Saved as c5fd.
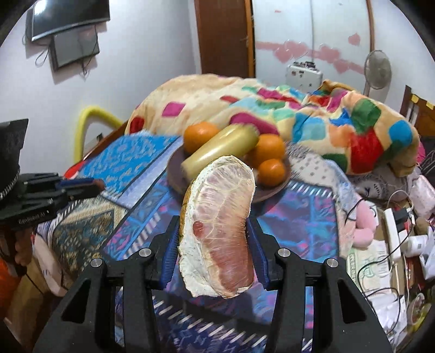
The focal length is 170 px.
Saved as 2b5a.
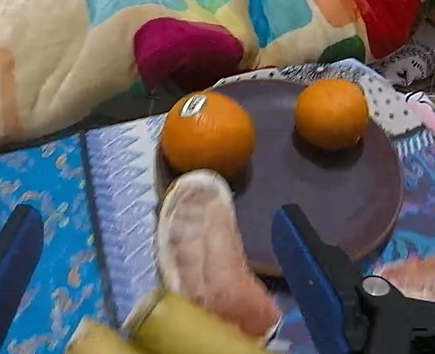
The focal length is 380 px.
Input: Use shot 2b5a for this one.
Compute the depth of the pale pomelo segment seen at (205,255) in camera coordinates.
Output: 0.218 metres
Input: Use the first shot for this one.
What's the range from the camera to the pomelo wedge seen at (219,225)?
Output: 0.105 metres
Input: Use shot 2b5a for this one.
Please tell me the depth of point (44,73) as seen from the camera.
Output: 0.438 metres
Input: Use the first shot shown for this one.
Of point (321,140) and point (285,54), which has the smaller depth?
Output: Point (321,140)
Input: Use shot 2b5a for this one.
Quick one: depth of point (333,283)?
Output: 0.083 metres
